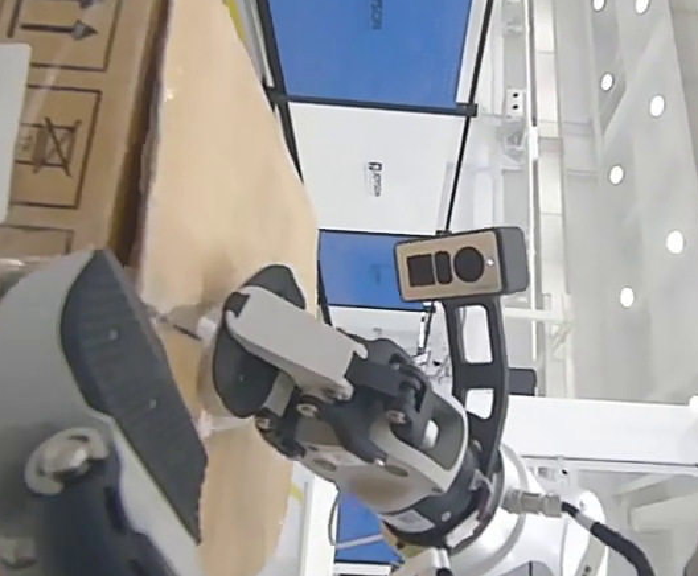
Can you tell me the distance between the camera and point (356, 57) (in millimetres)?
3068

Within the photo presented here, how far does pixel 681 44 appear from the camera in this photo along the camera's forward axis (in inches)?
214.95

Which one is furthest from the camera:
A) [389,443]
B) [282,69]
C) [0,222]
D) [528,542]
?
[282,69]

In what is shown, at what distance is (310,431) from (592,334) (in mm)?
6399

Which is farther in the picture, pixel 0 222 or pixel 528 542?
pixel 528 542

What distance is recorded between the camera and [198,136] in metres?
0.221

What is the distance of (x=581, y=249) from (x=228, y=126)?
6559mm

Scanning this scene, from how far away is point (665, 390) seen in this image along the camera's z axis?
5.353 metres

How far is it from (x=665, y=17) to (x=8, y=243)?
6732mm

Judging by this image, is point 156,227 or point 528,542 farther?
point 528,542

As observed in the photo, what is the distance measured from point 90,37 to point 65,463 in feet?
0.496

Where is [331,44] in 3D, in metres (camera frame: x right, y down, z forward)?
(-0.084, -1.173, 3.028)

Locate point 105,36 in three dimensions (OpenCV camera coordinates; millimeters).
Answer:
(-72, -74, 192)

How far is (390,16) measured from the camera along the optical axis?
9.245 feet

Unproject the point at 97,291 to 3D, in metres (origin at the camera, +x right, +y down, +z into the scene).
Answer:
(-0.040, 0.000, 0.106)

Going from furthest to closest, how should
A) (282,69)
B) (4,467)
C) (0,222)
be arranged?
1. (282,69)
2. (0,222)
3. (4,467)

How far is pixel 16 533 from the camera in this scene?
3.38 inches

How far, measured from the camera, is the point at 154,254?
19.5 cm

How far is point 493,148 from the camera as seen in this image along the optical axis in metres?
6.409

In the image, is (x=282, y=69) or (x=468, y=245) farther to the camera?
(x=282, y=69)

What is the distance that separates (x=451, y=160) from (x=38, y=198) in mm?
3508

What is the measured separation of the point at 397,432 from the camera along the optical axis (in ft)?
0.821

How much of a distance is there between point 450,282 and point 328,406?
105 mm
